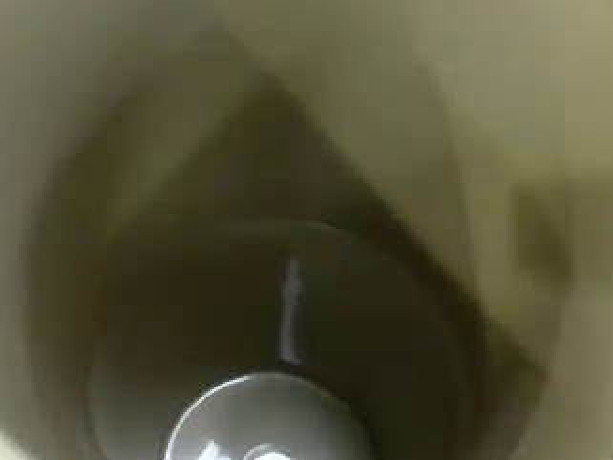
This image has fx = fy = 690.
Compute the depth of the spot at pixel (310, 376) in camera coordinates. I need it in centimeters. About 18.0 cm
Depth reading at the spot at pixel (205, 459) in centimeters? About 17.3 cm
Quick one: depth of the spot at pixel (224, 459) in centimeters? About 17.3 cm
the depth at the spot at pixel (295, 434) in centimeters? About 17.6 cm
